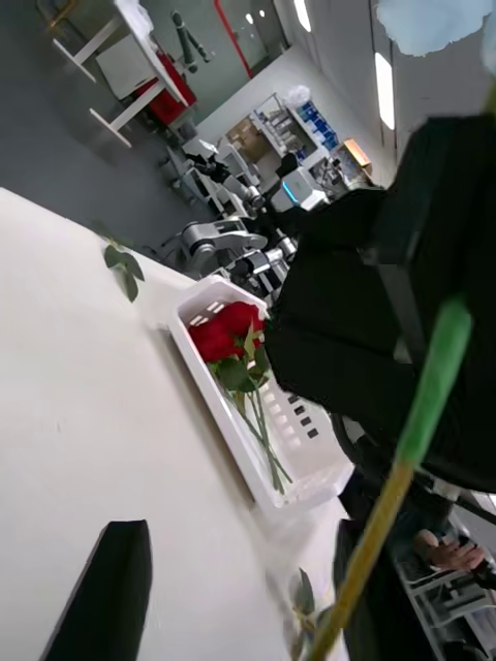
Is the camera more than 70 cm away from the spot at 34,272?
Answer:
No.
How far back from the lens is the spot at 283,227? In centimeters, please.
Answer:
Roughly 219.0 cm.
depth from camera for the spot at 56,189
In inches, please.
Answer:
99.0 in from the camera.
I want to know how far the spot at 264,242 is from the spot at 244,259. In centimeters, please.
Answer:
Roughly 21.5 cm in a straight line.
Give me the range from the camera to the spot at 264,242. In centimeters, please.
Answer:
Its depth is about 222.1 cm.
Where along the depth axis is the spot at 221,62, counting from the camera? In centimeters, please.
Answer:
587.7 cm from the camera.
